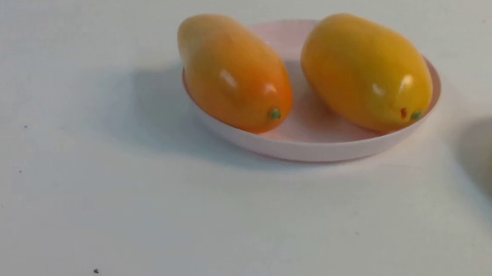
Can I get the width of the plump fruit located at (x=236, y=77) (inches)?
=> Approximately 2.4 inches.
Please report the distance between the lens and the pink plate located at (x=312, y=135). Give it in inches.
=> Approximately 14.5 inches.
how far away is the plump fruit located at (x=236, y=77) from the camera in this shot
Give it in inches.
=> Approximately 13.0 inches.
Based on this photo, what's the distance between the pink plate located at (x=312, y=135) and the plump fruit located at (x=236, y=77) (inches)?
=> Approximately 2.9 inches.
